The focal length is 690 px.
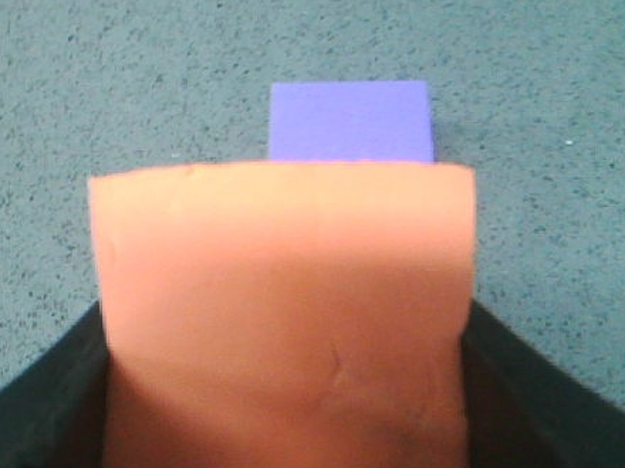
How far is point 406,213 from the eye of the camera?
0.328ft

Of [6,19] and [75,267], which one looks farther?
[6,19]

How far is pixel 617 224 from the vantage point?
0.301 m

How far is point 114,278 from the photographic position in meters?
0.097

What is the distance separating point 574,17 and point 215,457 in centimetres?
32.2

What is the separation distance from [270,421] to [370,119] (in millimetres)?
176

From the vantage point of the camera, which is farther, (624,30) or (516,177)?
(624,30)

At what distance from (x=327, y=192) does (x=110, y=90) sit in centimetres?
27.7

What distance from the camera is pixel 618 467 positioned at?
0.073 metres

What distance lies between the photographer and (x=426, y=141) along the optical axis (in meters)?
0.253

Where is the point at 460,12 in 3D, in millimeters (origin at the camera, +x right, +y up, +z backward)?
(76, 115, -356)

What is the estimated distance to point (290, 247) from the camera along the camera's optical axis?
0.322 ft

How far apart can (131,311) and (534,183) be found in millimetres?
249

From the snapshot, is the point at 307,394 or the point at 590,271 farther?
the point at 590,271

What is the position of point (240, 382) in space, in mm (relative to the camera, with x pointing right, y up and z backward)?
(-10, -21, -98)

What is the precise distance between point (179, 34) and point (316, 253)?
291 millimetres

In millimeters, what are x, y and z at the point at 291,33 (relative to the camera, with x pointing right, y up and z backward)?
(-11, 104, -356)

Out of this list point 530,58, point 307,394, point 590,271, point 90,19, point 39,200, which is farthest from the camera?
point 90,19

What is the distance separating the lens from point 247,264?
98 millimetres

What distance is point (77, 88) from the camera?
34.8 centimetres

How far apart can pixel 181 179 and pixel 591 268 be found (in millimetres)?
237

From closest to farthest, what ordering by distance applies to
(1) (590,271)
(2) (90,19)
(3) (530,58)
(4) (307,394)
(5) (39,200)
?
1. (4) (307,394)
2. (1) (590,271)
3. (5) (39,200)
4. (3) (530,58)
5. (2) (90,19)

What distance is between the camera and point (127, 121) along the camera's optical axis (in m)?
0.338
